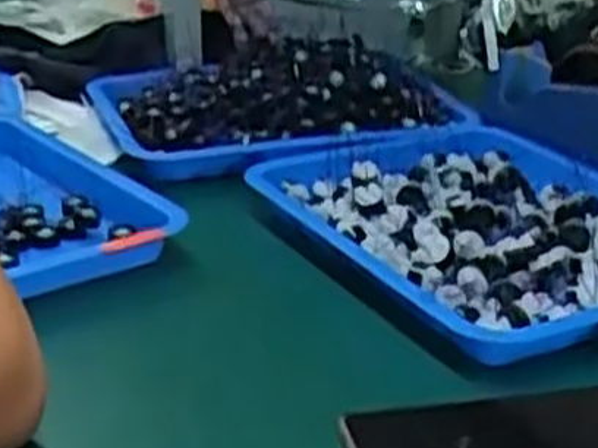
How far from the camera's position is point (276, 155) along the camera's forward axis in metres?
0.928

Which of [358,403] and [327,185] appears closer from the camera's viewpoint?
[358,403]

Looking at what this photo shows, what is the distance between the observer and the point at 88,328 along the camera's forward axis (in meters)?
0.716

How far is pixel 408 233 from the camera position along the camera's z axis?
2.528 ft

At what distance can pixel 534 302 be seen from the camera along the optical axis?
2.351ft

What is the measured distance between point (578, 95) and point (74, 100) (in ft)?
1.529

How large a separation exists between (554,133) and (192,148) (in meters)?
0.308

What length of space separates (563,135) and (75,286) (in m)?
0.441

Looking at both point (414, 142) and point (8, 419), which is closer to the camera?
point (8, 419)

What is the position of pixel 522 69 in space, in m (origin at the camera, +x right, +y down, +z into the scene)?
(0.201, -0.139, 1.012)

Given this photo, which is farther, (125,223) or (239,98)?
(239,98)

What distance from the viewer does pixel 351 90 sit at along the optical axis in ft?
3.315

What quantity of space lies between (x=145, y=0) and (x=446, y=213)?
1.790ft

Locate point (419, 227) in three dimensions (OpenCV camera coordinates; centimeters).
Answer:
(8.3, 0.2, 77.0)

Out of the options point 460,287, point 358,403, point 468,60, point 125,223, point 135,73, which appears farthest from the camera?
point 468,60

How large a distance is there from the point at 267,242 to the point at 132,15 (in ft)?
1.710

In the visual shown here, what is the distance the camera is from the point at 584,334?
689 millimetres

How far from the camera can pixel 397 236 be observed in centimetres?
77.4

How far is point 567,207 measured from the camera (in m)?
0.814

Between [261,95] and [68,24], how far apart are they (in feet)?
1.155

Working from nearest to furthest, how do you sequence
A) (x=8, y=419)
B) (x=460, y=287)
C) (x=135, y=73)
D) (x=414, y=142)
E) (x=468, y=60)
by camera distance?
(x=8, y=419), (x=460, y=287), (x=414, y=142), (x=135, y=73), (x=468, y=60)

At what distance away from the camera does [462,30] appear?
1.284m

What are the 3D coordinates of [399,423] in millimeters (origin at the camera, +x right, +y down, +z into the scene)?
(55, 109, 613)
